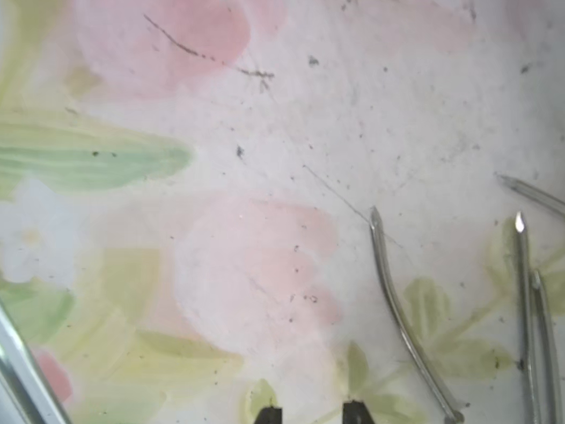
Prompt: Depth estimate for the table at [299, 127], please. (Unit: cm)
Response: 11.7 cm

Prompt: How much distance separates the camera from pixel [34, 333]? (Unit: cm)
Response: 15.8 cm

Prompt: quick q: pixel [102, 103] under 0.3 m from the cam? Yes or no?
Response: Yes

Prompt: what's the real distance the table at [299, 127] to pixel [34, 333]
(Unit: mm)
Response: 137 mm

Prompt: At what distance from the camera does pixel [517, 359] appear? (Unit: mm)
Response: 112 mm

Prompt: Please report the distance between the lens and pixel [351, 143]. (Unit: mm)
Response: 114 mm

